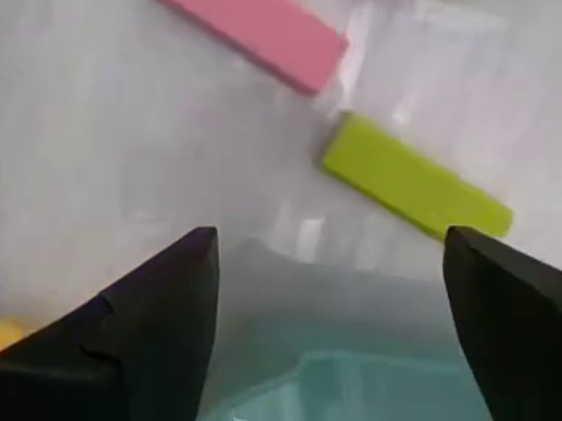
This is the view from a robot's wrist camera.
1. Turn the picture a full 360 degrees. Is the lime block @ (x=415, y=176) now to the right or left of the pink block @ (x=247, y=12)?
right
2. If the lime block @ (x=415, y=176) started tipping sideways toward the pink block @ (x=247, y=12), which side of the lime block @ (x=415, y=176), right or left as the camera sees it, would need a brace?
left
